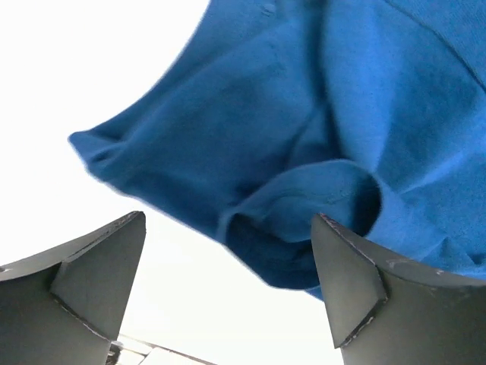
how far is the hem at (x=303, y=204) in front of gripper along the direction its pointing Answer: Approx. 1.7 cm.
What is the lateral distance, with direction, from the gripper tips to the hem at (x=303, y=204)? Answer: That's 4.2 cm right.
